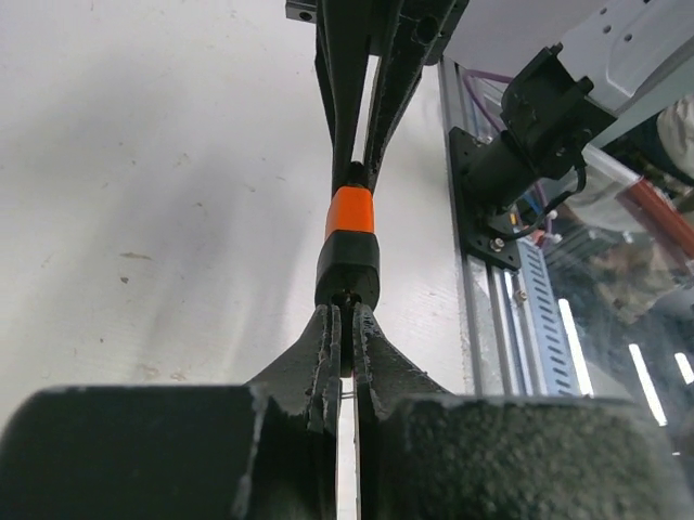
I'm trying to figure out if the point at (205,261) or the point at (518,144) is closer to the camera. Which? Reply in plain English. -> Looking at the point at (205,261) and the point at (518,144), the camera sits closer to the point at (205,261).
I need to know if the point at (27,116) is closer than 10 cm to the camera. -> no
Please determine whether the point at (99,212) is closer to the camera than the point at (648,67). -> yes
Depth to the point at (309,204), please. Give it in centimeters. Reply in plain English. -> Judging by eye, the point at (309,204) is 32.6 cm from the camera.
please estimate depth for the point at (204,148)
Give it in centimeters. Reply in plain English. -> The point at (204,148) sits 30.4 cm from the camera.
